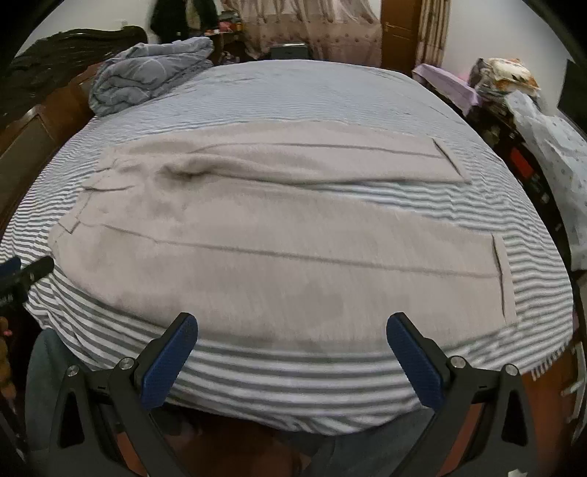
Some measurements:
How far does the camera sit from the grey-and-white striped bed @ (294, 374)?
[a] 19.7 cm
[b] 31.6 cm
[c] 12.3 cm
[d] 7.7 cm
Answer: [a]
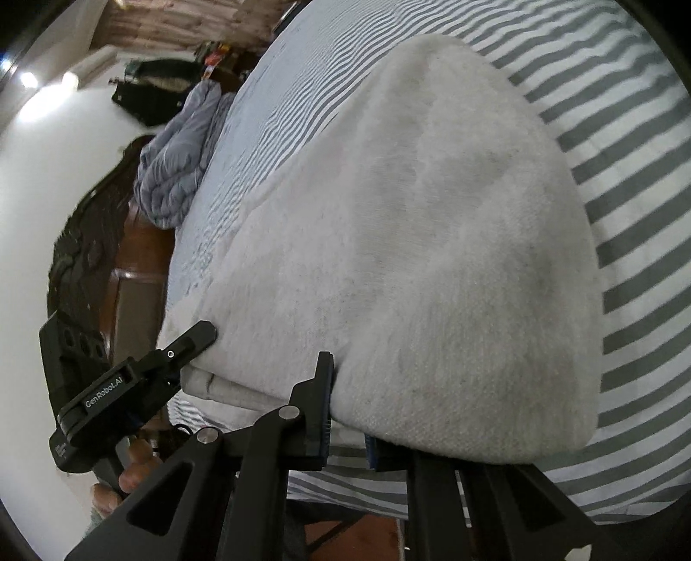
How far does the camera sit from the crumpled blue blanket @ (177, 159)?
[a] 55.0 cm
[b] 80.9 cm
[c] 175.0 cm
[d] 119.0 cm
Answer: [b]
